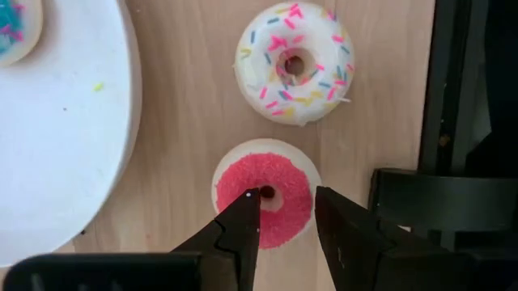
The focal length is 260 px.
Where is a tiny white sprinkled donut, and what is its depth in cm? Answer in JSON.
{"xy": [294, 65], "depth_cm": 10.8}
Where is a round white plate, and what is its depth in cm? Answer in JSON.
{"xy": [69, 124], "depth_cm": 13.0}
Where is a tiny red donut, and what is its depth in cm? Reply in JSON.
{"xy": [260, 170], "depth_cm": 10.6}
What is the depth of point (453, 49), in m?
0.114
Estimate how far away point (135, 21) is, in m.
0.127
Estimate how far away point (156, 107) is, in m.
0.134
